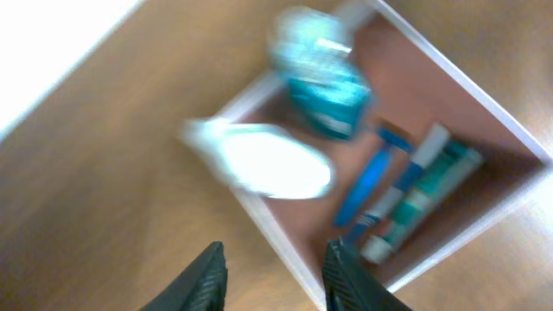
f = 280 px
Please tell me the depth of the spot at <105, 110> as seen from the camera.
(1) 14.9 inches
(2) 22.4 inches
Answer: (1)
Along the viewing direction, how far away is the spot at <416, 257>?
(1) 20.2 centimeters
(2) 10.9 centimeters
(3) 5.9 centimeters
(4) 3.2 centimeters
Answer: (1)
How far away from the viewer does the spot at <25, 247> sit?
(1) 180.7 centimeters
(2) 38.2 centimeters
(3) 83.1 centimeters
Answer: (2)
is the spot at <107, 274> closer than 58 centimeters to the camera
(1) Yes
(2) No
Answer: (1)
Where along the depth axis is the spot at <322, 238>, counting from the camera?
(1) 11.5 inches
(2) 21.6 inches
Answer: (1)
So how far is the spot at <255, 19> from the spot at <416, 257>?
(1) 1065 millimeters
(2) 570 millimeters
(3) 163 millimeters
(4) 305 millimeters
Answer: (4)
